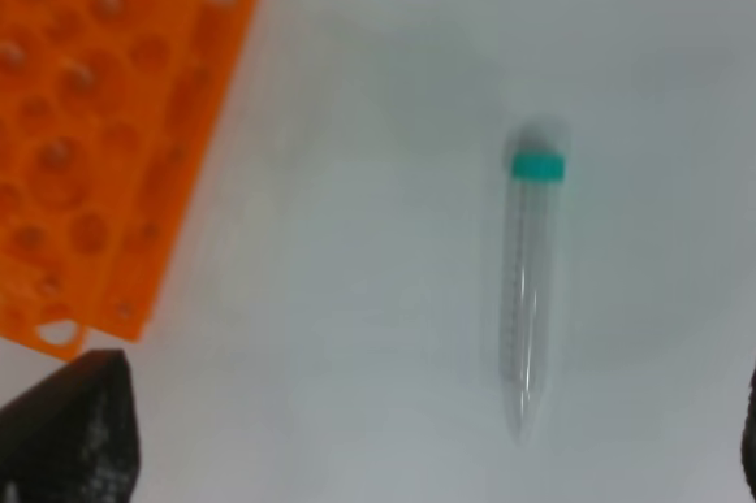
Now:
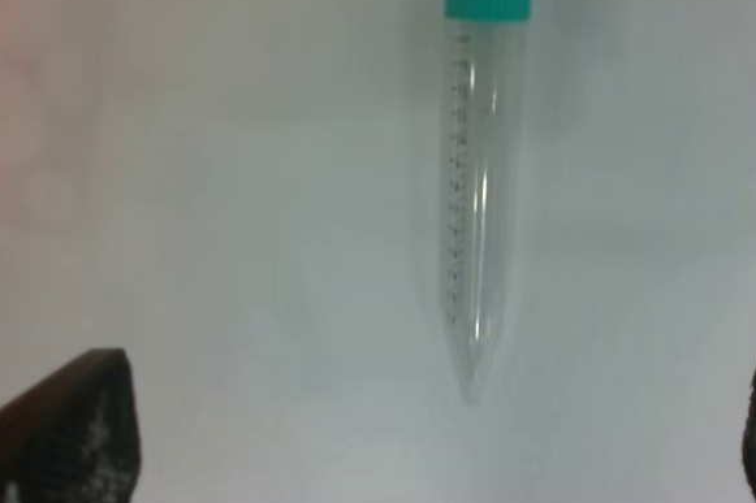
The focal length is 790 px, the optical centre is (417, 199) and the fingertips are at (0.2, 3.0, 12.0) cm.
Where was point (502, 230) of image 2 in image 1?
[546, 314]
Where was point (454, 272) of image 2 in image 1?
[511, 343]
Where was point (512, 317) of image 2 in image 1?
[551, 378]
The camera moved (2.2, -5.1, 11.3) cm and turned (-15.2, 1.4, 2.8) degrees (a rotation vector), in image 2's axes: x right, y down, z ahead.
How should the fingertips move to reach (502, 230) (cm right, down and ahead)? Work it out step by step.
In image 1: (546, 314)
Lens distortion: small
Corrected for the turn = (546, 314) rotated by (15.2, -1.4, -2.8) degrees = (526, 97)
Shift in y = 97 - 230 = -133 px
Pixels from centre = 97 - 199 = -102 px
Depth = (focal length × move down - pixels from centre × move ahead) / shift = (790 × (-5.1) - (-102) × 11.3) / (-133) = (-4029 - (-1152.6)) / (-133) = -2876.4 / (-133) = 21.6 cm
Right of the camera = (x - centre x) × depth / focal length = (502 - 417) × 21.6 / 790 = 2.3 cm
Down from the camera = (y - centre y) × depth / focal length = (230 - 199) × 21.6 / 790 = 0.8 cm
Offset = (right, down, depth) - fingertips = (2.3, 0.8, 21.6) - (0.2, 3.0, 12.0) = (2.1, -2.2, 9.6) cm
Between the fingers? no
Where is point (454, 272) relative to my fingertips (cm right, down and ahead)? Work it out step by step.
In image 1: (511, 343)
Lens distortion: small
Corrected for the turn = (511, 343) rotated by (15.2, -1.4, -2.8) degrees = (492, 127)
Shift in y = 127 - 272 = -145 px
Pixels from centre = 127 - 199 = -72 px
Depth = (focal length × move down - pixels from centre × move ahead) / shift = (790 × (-5.1) - (-72) × 11.3) / (-145) = (-4029 - (-813.6)) / (-145) = -3215.4 / (-145) = 22.2 cm
Right of the camera = (x - centre x) × depth / focal length = (454 - 417) × 22.2 / 790 = 1.0 cm
Down from the camera = (y - centre y) × depth / focal length = (272 - 199) × 22.2 / 790 = 2.1 cm
Offset = (right, down, depth) - fingertips = (1.0, 2.1, 22.2) - (0.2, 3.0, 12.0) = (0.8, -0.9, 10.2) cm
Between the fingers? no
